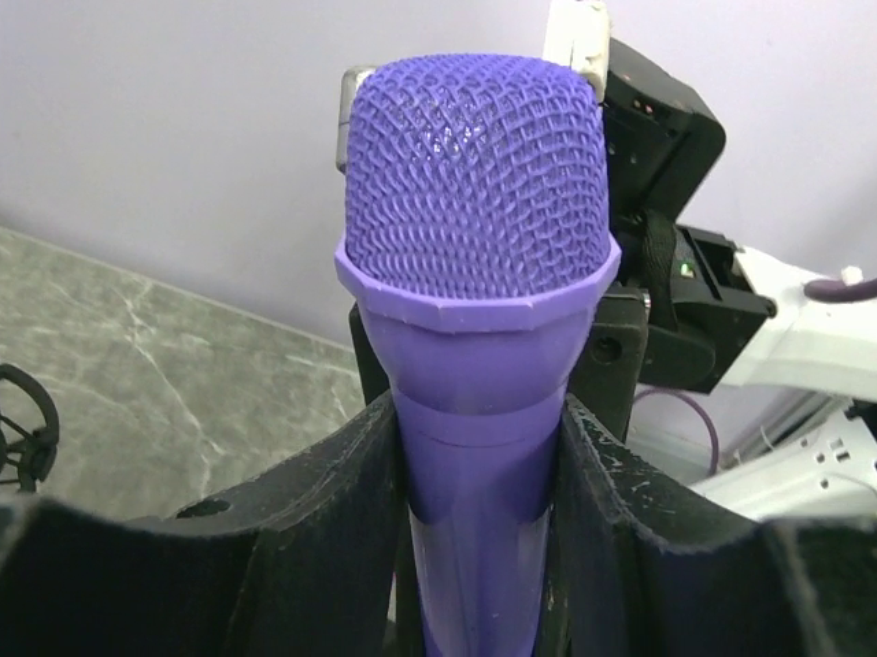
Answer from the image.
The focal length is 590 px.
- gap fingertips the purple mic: 7 centimeters
